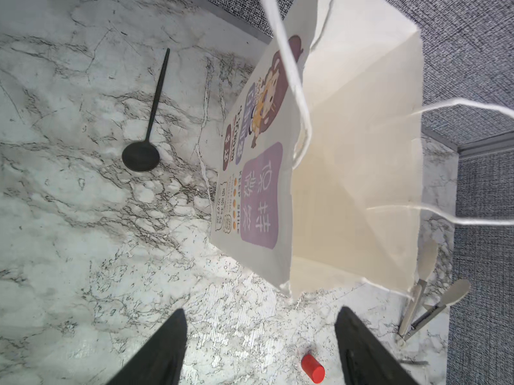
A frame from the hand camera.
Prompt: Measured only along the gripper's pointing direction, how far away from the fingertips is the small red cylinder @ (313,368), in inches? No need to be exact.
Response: About 6 inches

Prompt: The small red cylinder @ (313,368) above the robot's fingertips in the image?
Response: No

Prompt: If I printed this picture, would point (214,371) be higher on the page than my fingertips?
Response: No

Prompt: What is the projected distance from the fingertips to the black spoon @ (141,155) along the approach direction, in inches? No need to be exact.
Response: About 10 inches

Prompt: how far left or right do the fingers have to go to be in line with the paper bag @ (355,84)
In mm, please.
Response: Right 109 millimeters

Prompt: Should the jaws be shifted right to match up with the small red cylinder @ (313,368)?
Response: Yes

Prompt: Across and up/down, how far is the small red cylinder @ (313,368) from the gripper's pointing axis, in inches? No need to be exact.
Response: Right 4 inches, down 13 inches

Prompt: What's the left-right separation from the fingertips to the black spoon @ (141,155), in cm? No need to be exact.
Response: Left 17 centimeters

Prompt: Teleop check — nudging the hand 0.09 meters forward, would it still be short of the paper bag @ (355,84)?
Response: Yes

